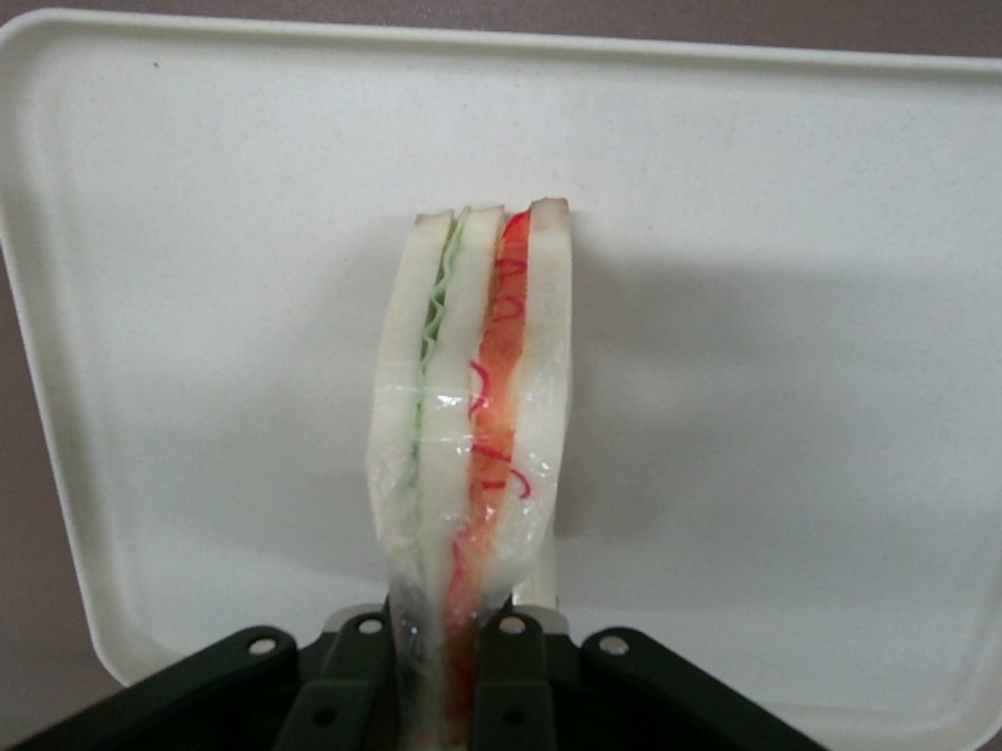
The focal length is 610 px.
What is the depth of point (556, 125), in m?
0.188
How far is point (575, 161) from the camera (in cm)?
19.1
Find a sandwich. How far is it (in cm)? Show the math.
Location: (470, 437)
Edges: (366, 464), (557, 481)
Apparent size = √((557 − 366)² + (481 − 464)²) = 192 px
True size ≈ 4.3 cm
Distance = focal length × true size ÷ apparent size = 610 × 4.3 ÷ 192 = 13.7 cm
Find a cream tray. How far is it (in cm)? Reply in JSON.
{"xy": [782, 313], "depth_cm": 20.3}
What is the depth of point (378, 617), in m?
0.120
